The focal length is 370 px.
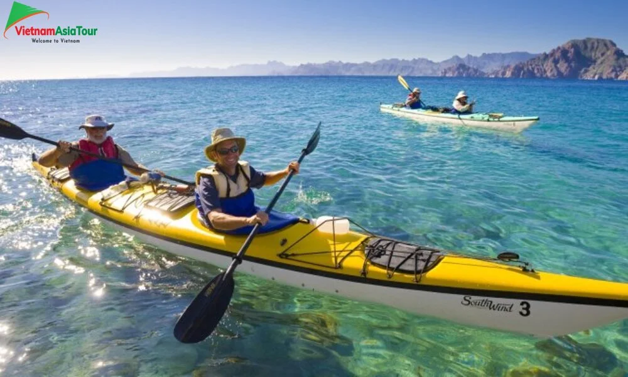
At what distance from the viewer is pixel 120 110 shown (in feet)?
94.4

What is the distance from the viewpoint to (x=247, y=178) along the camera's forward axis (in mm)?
4938

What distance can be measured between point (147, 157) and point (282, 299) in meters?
9.79

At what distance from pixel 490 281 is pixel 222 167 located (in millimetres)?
3348

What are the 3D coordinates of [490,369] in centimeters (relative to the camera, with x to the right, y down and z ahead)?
(178, 182, 369)

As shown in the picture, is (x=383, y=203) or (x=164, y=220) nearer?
(x=164, y=220)

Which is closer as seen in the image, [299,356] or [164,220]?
[299,356]

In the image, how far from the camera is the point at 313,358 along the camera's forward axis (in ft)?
12.6

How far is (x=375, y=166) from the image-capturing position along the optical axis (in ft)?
36.9

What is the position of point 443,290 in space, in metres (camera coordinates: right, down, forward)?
(1.37, 1.08, 3.87)

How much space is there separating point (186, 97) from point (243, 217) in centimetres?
4251

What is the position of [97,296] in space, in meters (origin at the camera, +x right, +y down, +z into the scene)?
(-2.88, 1.43, 4.86)

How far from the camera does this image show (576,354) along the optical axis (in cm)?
386

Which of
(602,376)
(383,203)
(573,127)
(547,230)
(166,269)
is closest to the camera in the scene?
(602,376)

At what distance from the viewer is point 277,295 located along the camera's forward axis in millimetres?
4934

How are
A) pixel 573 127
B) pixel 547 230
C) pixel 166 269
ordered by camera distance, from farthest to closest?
pixel 573 127 > pixel 547 230 > pixel 166 269

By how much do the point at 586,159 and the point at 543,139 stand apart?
3554mm

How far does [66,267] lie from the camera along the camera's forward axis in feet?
18.1

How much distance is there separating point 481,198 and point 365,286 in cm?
530

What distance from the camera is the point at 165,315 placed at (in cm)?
450

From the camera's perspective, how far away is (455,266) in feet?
13.1

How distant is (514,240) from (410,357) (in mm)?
3612

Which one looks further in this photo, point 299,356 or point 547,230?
point 547,230
